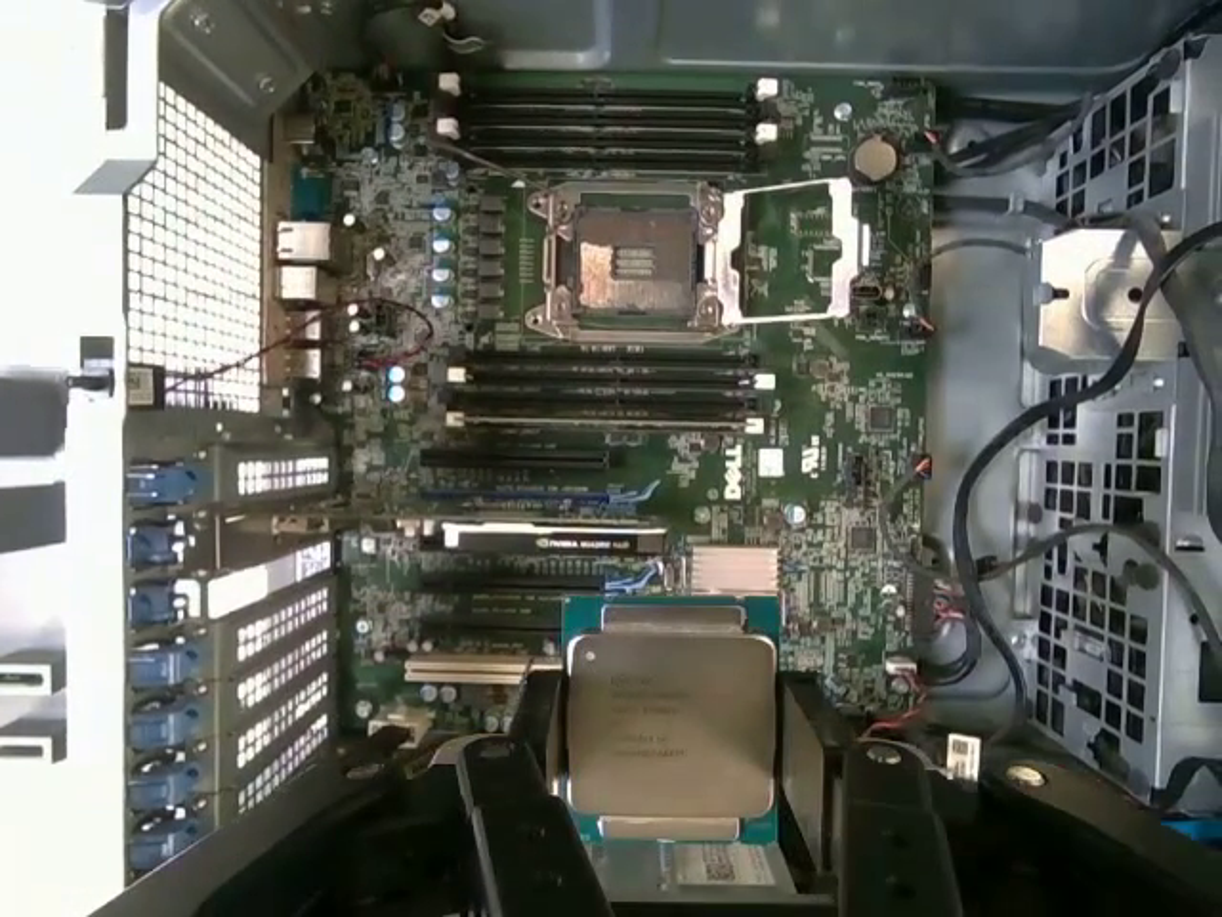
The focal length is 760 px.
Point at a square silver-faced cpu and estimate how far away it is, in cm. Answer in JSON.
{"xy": [673, 711], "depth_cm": 15.7}
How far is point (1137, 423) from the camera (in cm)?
30.8
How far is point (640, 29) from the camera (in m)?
0.33
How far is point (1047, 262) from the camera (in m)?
0.28
